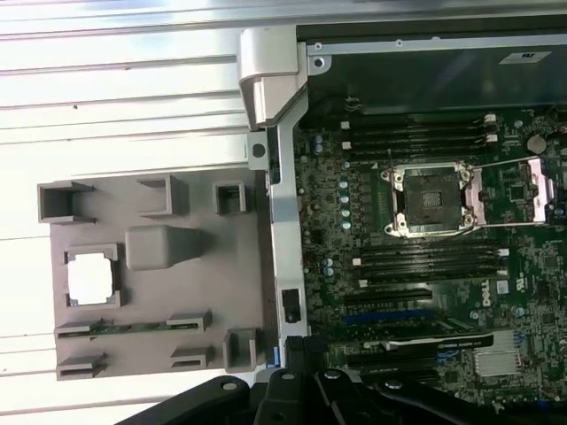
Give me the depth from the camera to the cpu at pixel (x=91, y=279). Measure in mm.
349 millimeters
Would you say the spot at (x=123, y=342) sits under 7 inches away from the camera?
no
